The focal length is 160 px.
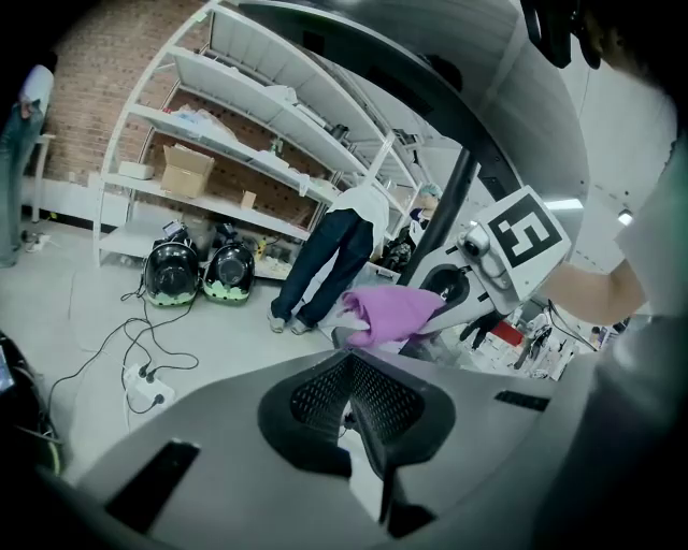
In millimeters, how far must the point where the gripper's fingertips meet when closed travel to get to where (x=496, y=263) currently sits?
152

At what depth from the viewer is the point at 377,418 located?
71mm

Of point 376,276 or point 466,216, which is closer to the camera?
point 376,276

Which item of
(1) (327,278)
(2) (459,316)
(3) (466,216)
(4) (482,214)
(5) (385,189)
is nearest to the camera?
(4) (482,214)

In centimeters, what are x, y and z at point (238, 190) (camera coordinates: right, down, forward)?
(-112.1, -81.5, 139.8)

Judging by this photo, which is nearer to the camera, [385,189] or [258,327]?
[258,327]

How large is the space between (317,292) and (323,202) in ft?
4.649

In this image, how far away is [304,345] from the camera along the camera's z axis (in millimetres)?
1023

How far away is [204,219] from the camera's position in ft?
3.665

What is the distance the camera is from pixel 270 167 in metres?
0.987

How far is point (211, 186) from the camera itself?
3.950ft

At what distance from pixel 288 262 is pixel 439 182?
3.605 meters

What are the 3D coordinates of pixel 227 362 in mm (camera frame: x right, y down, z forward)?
(-582, 455, 623)

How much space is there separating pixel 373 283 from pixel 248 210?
1.107 meters

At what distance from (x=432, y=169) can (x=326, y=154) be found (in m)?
2.489

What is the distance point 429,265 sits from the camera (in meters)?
0.190

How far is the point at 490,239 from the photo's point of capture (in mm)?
124

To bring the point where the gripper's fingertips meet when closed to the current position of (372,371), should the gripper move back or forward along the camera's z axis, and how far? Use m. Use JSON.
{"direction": "back", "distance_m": 0.029}

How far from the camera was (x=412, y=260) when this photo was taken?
0.329 meters

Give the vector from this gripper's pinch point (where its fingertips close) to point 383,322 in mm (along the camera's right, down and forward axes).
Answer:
(24, -7, 27)

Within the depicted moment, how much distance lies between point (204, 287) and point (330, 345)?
964 millimetres

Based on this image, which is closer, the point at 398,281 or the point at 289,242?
the point at 398,281

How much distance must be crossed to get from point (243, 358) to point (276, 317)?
1.142 feet

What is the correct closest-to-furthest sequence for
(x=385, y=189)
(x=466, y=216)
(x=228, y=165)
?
(x=228, y=165)
(x=385, y=189)
(x=466, y=216)

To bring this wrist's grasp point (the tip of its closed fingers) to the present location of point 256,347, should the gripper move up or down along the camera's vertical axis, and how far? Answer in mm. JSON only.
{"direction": "down", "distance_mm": 393}

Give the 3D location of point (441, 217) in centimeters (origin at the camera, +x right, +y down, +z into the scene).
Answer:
(19.3, -10.7, 29.9)

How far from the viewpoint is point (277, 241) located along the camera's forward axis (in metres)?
1.891
